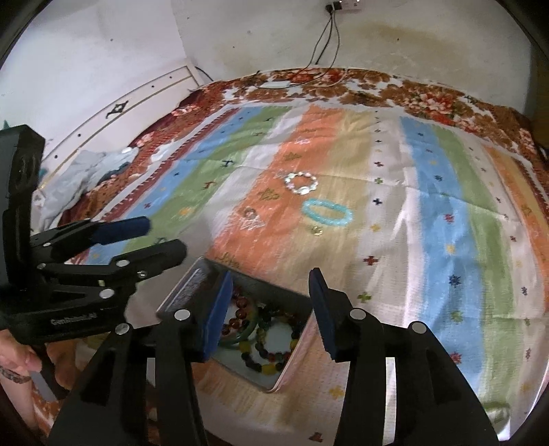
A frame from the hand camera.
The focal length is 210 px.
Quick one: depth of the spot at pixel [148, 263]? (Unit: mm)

106mm.

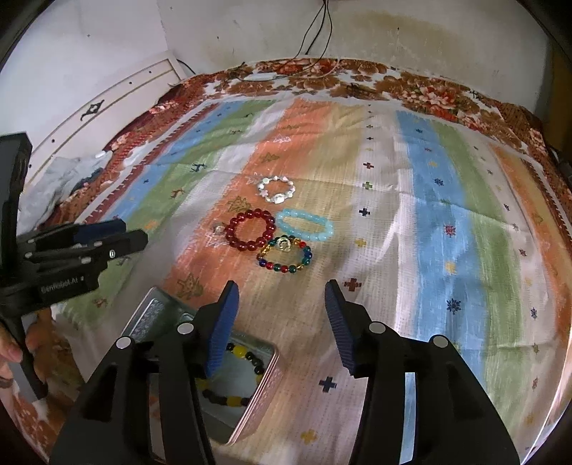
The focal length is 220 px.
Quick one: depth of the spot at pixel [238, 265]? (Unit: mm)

274mm.

